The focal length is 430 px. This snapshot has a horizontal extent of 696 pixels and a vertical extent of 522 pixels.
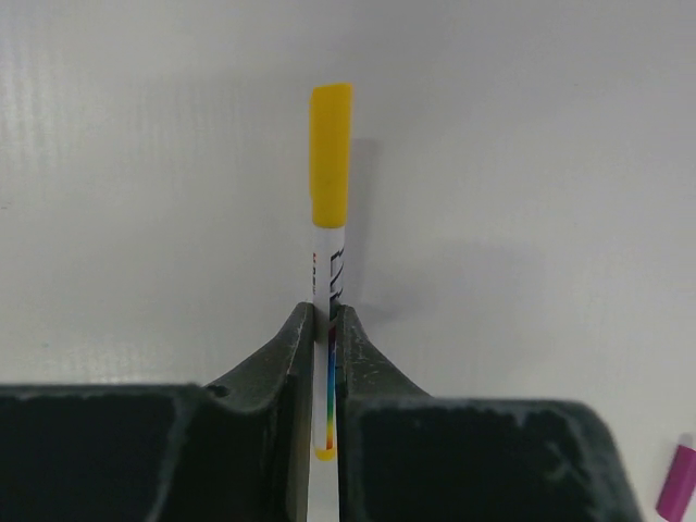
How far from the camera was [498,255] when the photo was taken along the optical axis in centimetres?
18.9

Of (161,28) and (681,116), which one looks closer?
(161,28)

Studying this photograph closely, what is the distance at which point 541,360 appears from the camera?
0.202 metres

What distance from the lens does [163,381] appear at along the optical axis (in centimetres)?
15.8

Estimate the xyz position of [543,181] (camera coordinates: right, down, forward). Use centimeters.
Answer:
(8.8, -3.7, 19.0)

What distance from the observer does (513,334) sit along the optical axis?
0.644ft

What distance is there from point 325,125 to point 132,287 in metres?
0.090

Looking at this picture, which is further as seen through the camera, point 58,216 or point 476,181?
point 476,181

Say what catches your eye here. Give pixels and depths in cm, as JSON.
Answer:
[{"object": "orange-yellow cap", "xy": [330, 152], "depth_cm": 12.4}, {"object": "white pen", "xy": [330, 273], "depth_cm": 13.8}]

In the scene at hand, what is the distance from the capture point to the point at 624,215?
0.671ft

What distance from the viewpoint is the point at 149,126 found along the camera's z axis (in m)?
0.146

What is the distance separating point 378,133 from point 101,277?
4.53 inches

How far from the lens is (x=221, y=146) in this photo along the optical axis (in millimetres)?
153

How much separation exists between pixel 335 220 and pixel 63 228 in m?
0.093

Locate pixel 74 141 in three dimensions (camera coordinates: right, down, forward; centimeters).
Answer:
(-9.1, -4.1, 14.0)

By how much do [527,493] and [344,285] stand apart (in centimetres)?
14.3

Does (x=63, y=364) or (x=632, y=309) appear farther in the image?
(x=632, y=309)

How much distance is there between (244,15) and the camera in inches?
5.87
